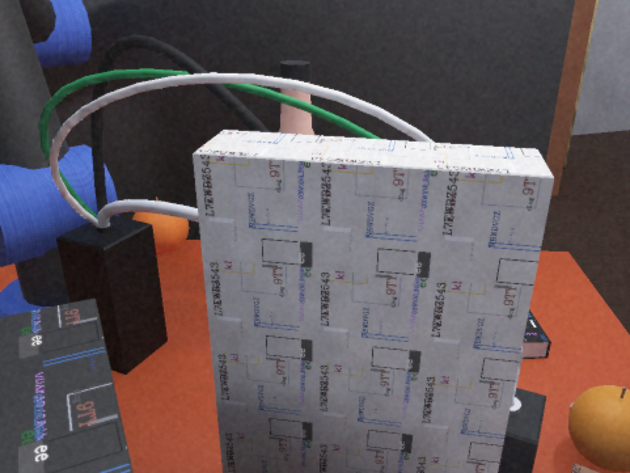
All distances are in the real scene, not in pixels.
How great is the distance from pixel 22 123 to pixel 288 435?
433mm

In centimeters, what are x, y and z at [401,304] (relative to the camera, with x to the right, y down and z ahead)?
(5.0, 3.9, 32.6)

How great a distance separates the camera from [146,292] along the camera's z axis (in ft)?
1.974

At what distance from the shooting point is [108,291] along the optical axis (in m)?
0.558

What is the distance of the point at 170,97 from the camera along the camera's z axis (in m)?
1.014

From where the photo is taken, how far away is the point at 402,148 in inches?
12.64

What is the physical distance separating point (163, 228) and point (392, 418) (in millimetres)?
534

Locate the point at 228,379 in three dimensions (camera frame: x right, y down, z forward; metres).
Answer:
(-0.056, 0.092, 0.373)

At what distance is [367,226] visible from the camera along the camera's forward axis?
12.18 inches

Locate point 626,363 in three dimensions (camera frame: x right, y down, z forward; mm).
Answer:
(343, 140, 610)

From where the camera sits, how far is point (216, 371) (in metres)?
0.372

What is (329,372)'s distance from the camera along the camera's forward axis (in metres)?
0.356

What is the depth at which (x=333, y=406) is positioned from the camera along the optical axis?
0.367 metres

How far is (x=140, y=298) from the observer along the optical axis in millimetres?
596

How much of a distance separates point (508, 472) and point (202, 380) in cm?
31.1
